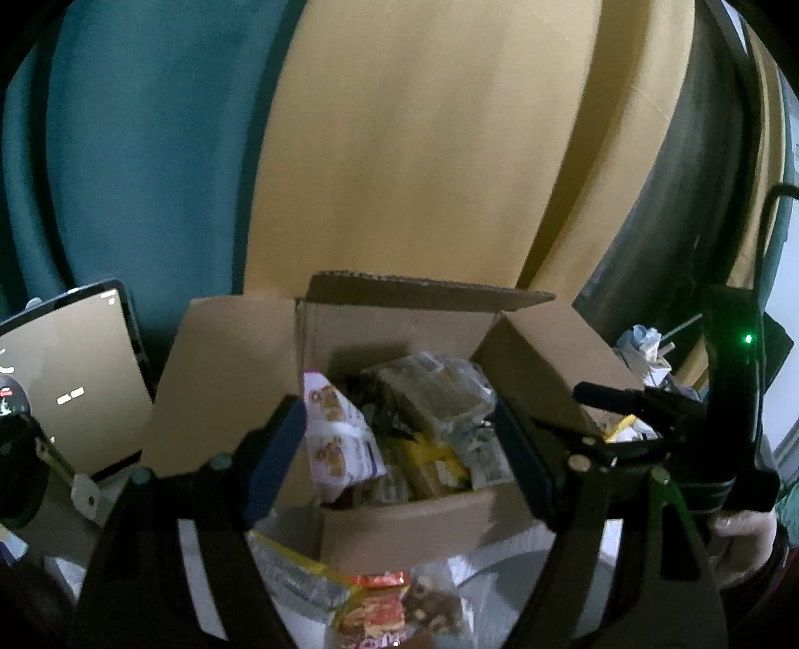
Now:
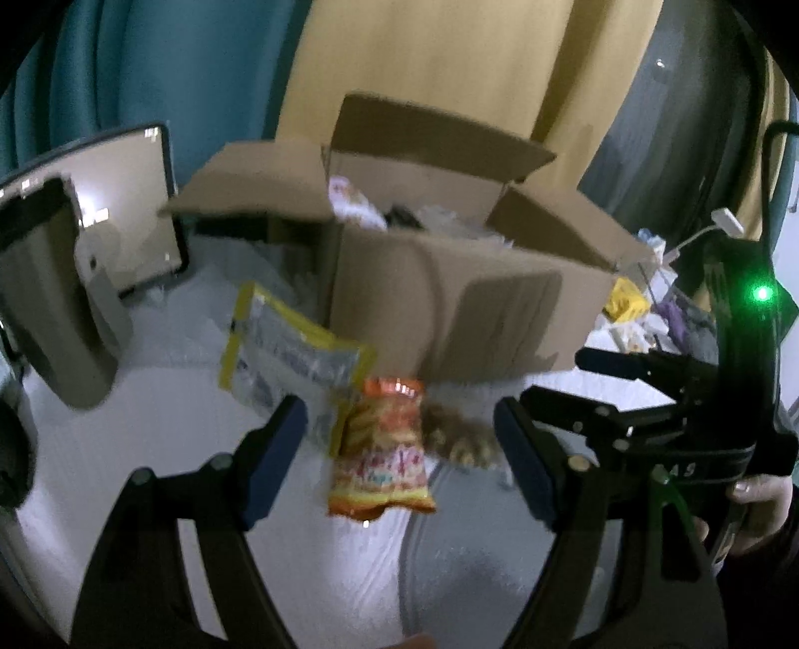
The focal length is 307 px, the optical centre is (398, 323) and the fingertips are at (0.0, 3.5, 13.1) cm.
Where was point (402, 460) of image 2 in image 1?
[389, 642]
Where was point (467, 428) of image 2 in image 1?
[443, 605]
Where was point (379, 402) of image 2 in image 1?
[369, 599]
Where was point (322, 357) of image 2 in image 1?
[319, 588]
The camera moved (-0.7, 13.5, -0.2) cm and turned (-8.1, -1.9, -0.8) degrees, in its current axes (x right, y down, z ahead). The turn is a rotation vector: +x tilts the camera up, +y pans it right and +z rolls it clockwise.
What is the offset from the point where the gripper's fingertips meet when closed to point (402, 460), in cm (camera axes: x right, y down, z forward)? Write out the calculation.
Same point in image 1: (389, 642)
Lens distortion: too large to triangulate
Estimated depth ~ 16.4 cm
Right of the camera ~ 0.3 cm
Down from the camera ~ 7.9 cm
From the fingertips = (right, down, depth) - fingertips = (0.3, 7.9, 16.4) - (0.0, 3.5, 13.1) = (0.3, 4.4, 3.3) cm
Is that point where the fingertips would close? no
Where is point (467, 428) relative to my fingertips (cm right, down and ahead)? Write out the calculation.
Same point in image 1: (443, 605)
Lens distortion: too large to triangulate
Estimated depth ~ 20.0 cm
Right of the camera ~ 4.8 cm
Down from the camera ~ 7.2 cm
From the fingertips = (right, down, depth) - fingertips = (4.8, 7.2, 20.0) - (0.0, 3.5, 13.1) = (4.8, 3.7, 6.9) cm
Is that point where the fingertips would close? no
